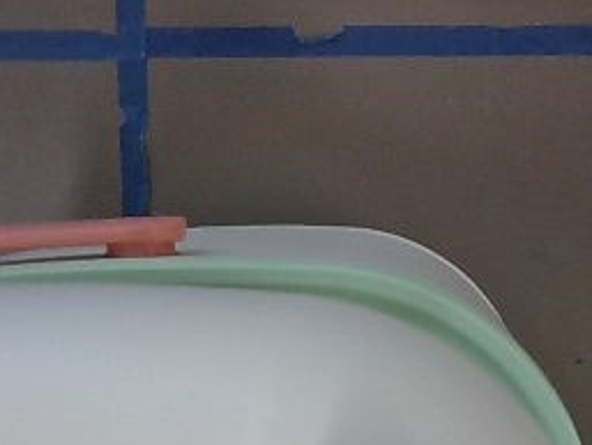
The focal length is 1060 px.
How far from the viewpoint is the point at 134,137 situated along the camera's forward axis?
0.374 meters

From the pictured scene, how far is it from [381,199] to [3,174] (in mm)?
131

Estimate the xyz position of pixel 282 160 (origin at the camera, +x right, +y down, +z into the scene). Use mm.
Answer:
(-4, -21, 368)

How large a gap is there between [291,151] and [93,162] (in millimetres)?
68

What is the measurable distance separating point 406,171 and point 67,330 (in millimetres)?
198

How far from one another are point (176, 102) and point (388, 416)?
0.223m

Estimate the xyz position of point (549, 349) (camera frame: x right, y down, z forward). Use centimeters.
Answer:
(8.8, 4.4, 36.2)

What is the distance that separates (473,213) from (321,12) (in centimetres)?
8.5

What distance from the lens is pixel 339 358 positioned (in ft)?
0.564

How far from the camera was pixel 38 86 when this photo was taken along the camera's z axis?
0.378 m

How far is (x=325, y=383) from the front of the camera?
0.169 m

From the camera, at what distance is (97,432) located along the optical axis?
0.174 metres

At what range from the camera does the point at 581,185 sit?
14.03 inches

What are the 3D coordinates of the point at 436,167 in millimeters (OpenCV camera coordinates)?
(48, -19, 362)

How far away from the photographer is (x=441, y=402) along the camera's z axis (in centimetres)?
17.0

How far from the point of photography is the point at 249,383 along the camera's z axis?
17.1 centimetres

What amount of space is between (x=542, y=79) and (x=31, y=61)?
0.174 meters

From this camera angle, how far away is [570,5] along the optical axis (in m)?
0.352
